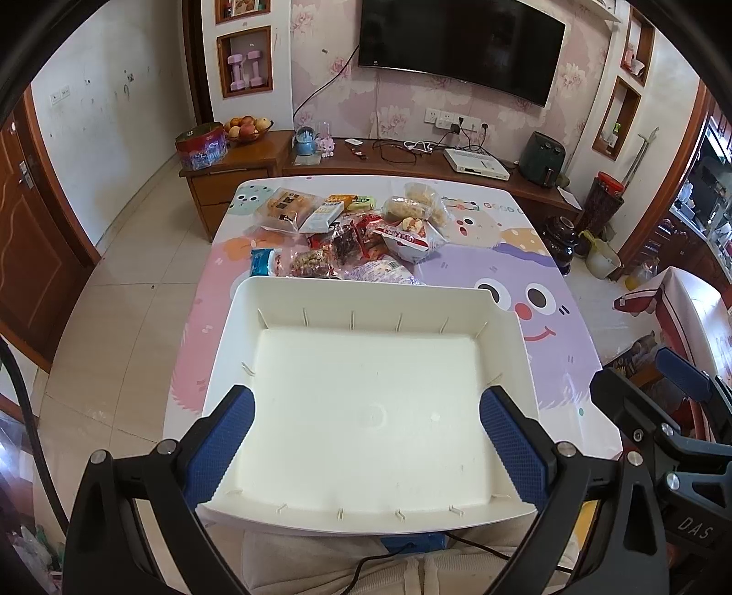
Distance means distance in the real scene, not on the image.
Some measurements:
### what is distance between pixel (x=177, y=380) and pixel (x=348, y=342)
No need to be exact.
24 cm

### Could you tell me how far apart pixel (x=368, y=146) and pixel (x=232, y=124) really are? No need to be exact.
74 cm

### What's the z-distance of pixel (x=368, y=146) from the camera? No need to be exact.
136 cm

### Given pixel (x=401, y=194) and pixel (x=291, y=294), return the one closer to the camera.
Pixel (x=291, y=294)

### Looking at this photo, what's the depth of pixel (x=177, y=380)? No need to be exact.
31 cm

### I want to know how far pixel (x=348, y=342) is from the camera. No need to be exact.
35 cm

